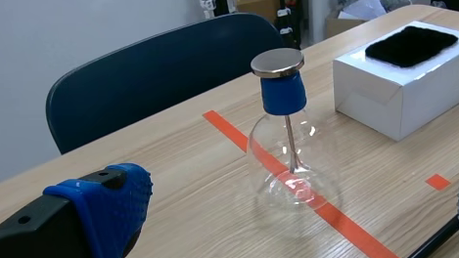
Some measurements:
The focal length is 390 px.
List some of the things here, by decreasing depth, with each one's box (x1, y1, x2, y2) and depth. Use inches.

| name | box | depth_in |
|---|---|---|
| cardboard box | [325, 11, 366, 38] | 88.0 |
| dark blue chair | [46, 14, 284, 153] | 24.8 |
| clear glass flask | [248, 49, 339, 212] | 14.8 |

